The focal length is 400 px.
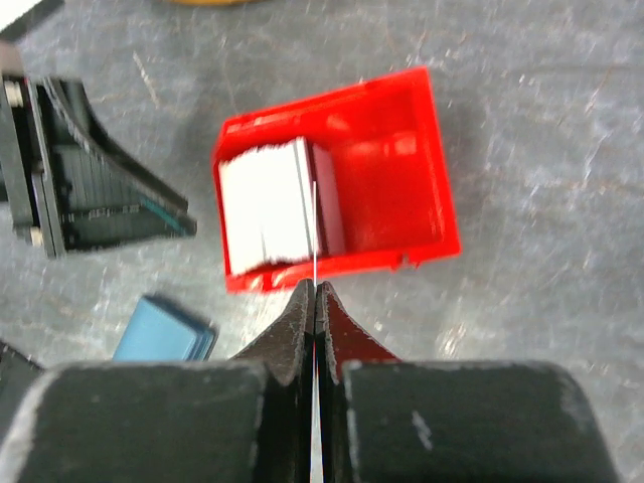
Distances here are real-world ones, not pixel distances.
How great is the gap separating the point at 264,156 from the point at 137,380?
0.889 feet

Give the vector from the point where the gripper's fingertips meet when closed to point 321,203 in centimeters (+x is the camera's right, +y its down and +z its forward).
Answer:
(0.3, -4.7, 14.7)

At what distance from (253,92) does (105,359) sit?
0.294 metres

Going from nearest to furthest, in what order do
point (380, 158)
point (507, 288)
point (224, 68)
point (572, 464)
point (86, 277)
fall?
point (572, 464) → point (507, 288) → point (380, 158) → point (224, 68) → point (86, 277)

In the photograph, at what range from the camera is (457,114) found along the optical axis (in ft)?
1.024

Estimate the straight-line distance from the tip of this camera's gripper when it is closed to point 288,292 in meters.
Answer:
0.193

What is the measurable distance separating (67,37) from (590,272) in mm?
545

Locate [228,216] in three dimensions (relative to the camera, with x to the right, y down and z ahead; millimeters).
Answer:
(-69, -20, 296)

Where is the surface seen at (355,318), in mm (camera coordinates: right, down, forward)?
(29, 62, 323)

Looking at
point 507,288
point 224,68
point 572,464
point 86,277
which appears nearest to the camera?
point 572,464

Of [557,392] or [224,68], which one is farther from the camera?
[224,68]

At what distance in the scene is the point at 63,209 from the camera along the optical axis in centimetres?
23.0

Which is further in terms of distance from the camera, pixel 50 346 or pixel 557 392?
pixel 50 346

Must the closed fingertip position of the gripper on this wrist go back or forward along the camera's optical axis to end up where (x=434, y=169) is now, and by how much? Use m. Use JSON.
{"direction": "forward", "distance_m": 0.089}

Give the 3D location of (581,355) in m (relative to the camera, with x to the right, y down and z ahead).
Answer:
(0.187, 0.081, 0.280)

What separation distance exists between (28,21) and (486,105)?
31.4cm

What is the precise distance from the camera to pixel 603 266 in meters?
0.280

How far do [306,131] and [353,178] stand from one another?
0.060 meters

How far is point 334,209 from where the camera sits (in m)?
0.318

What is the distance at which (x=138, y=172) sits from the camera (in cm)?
29.4

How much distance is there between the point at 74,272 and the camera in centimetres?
39.9

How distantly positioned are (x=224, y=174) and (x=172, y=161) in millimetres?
108

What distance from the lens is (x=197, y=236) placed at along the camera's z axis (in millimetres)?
365

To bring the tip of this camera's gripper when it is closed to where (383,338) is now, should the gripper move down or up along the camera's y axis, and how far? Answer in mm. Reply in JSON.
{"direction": "down", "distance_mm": 59}

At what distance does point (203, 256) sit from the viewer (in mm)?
362

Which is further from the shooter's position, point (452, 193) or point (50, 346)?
point (50, 346)

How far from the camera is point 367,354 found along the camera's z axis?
81 millimetres
